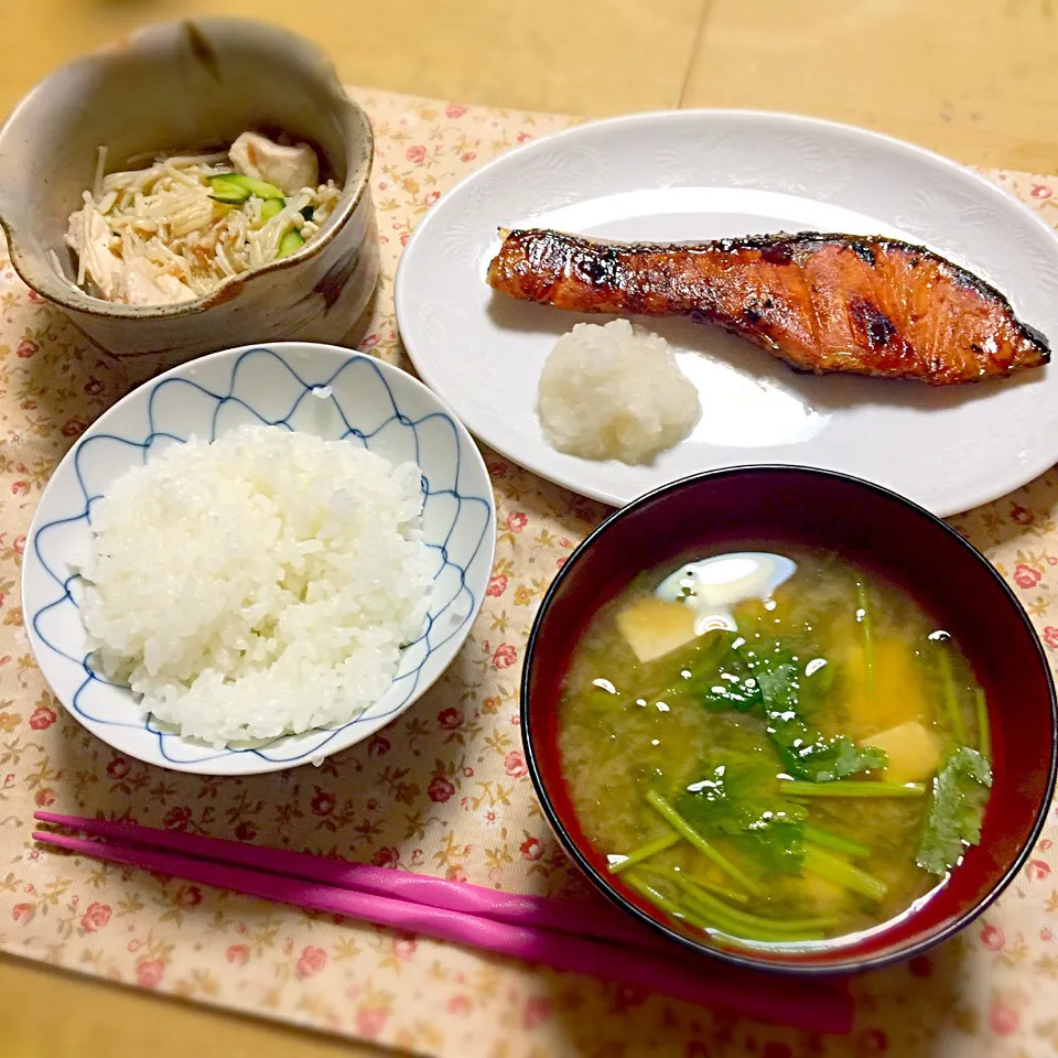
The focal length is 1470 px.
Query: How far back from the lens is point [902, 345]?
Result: Around 42.3 cm
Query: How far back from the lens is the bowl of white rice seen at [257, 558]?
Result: Around 36.7 cm
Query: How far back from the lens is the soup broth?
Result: Around 34.0 cm
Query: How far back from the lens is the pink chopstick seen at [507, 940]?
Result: Around 35.3 cm
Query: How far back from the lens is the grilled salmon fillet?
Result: Around 42.9 cm
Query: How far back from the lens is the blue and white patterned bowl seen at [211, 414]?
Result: Around 39.8 cm
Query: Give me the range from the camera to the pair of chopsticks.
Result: Around 35.7 cm
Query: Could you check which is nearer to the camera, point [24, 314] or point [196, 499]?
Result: Point [196, 499]
